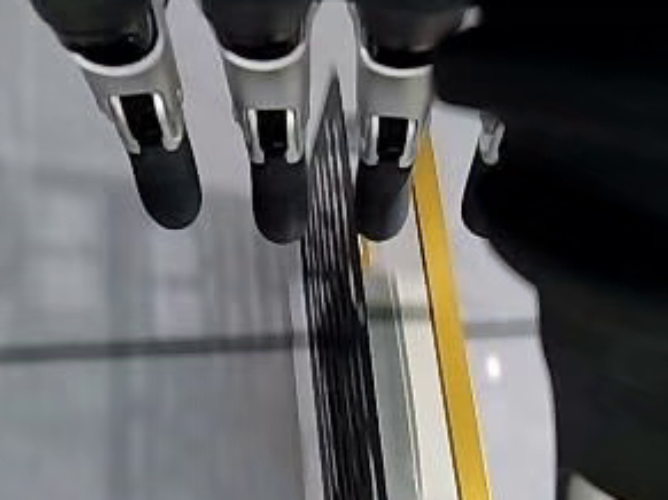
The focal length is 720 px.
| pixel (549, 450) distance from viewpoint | 0.470m |
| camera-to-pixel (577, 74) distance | 0.056m |
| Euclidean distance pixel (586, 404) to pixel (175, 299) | 0.421m |
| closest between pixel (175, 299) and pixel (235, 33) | pixel (235, 33) |
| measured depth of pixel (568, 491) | 0.087m |
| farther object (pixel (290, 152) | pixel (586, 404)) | pixel (290, 152) |
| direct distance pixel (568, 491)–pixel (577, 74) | 0.054m |
